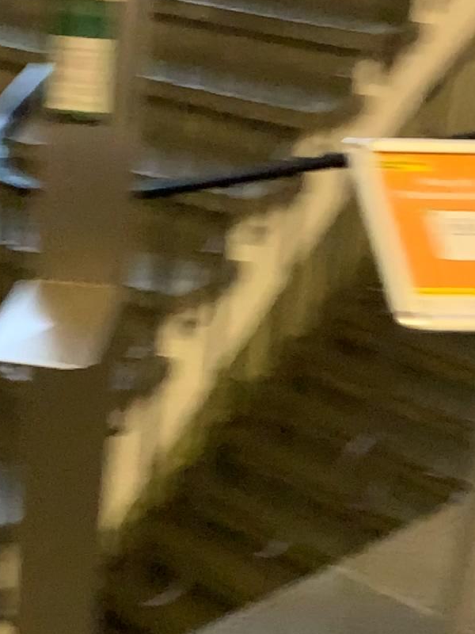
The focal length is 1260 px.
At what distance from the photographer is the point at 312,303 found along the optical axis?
7.85 feet

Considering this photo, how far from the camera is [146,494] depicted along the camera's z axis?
252 centimetres

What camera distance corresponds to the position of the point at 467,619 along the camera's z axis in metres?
2.58

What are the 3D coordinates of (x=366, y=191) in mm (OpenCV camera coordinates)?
(162, -160, 1623)

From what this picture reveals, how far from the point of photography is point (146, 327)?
2.32 meters

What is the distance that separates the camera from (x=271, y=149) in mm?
3304

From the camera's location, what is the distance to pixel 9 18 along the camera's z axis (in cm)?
400

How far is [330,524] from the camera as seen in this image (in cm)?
274

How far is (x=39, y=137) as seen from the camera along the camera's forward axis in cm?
167

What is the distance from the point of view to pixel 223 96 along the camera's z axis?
3376 millimetres
